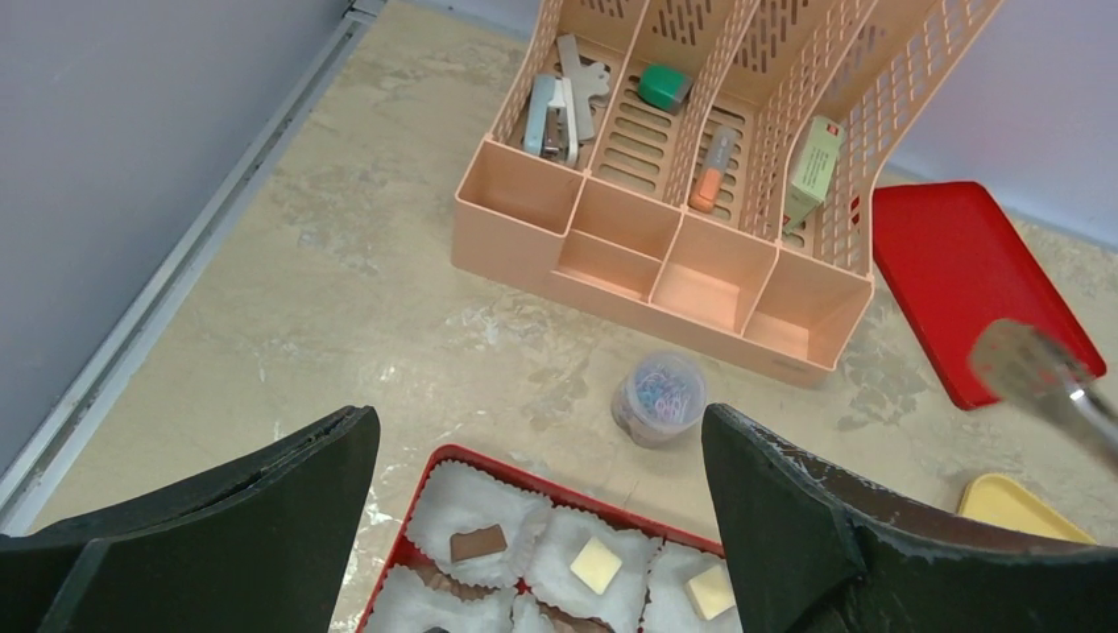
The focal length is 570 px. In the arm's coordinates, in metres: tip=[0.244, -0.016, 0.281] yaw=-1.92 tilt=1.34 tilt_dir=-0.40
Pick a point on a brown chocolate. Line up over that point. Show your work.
Brown chocolate: pixel (479, 543)
Spot straight below the gripper: (476, 545)
Gap right in the image ≈ 0.002 m
Gap up in the image ≈ 0.001 m
Image right, in the arm's axes = (cos(yaw), sin(yaw)) = (cos(-1.92), sin(-1.92)) = (-0.342, -0.940)
Image up, in the arm's axes = (-sin(yaw), cos(yaw)) = (0.940, -0.342)
Move = gap right · image right + gap up · image up = 0.002 · (-0.342, -0.940) + 0.001 · (0.940, -0.342) = (0.000, -0.002) m
New position = tip + move = (0.244, -0.016) + (0.000, -0.002) = (0.244, -0.018) m
Distance to move = √(0.000² + (-0.002)²) = 0.002 m
Lined up to begin with (within 0.02 m)? 0.002 < 0.02, so yes
